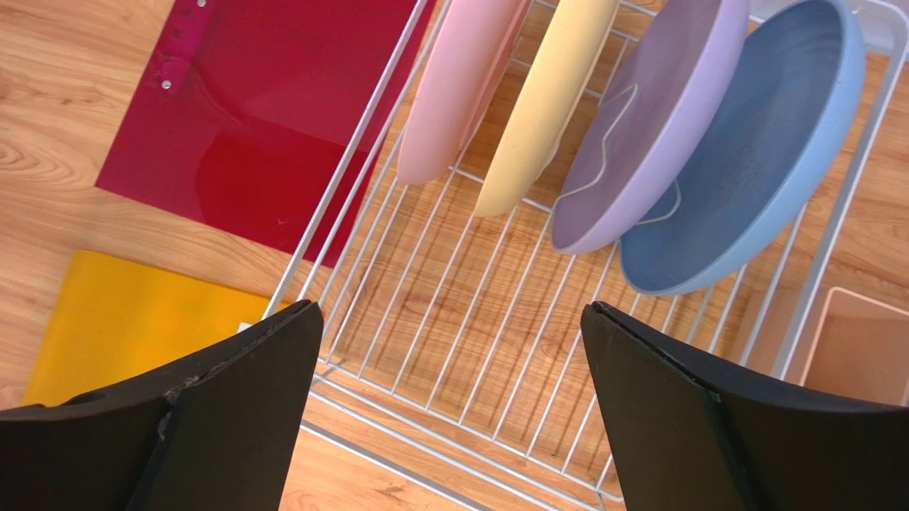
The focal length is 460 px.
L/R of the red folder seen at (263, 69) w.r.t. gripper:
left
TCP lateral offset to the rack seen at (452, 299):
right by 0.4 cm
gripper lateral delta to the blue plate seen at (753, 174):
right by 16.6 cm
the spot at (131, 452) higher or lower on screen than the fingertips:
lower
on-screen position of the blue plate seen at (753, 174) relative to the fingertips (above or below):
above
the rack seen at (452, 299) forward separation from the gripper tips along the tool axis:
14.3 cm
